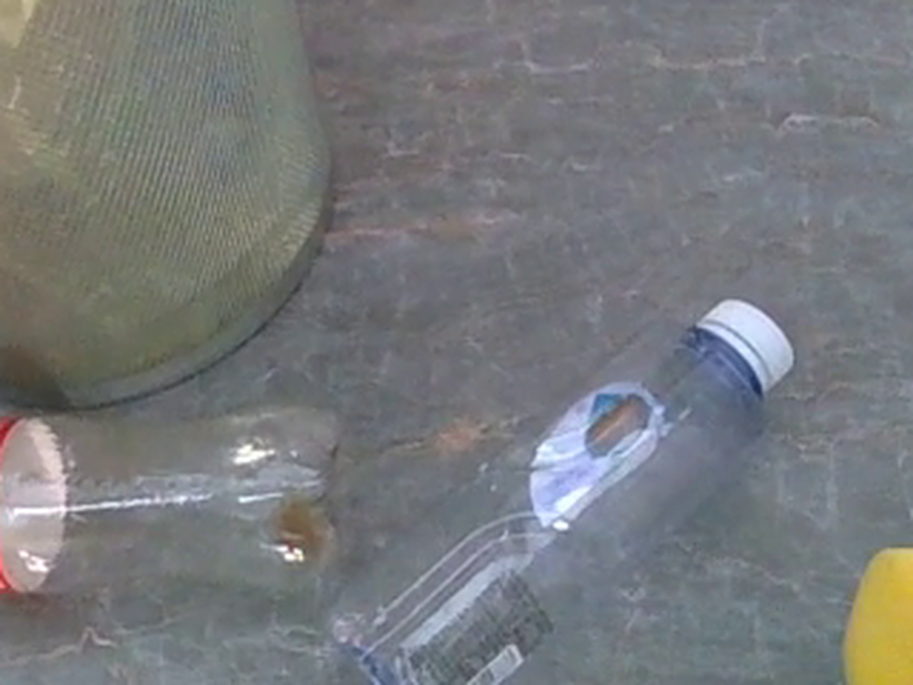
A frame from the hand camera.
- With left and right reversed by mistake, which of the pale cap at pixel x=748, y=341 or the red-label bottle at pixel x=58, y=503 would be picked as 'the one on the right'?
- The red-label bottle.
- Which word wrongly describes where the pale cap at pixel x=748, y=341 is relative to the red-label bottle at pixel x=58, y=503, right or left?
- Left.
- If this photo were turned upside down, which would then appear lower in it: the red-label bottle at pixel x=58, y=503 or the pale cap at pixel x=748, y=341?
- The pale cap.
